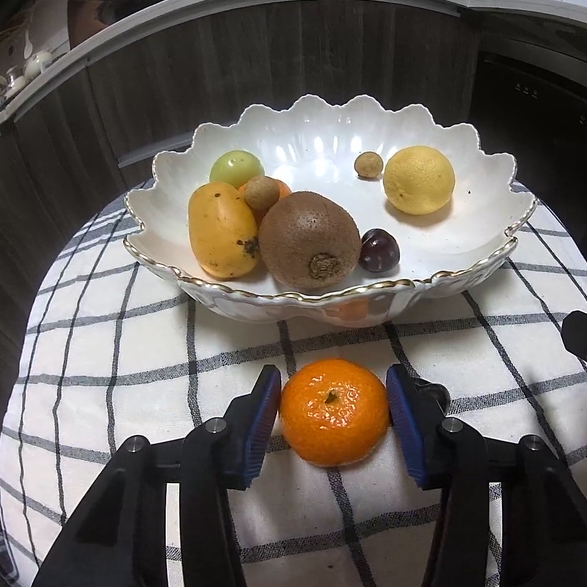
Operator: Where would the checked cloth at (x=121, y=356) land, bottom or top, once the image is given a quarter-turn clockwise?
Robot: top
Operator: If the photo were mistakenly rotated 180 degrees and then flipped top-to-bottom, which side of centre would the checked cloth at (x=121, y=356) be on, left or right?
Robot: right
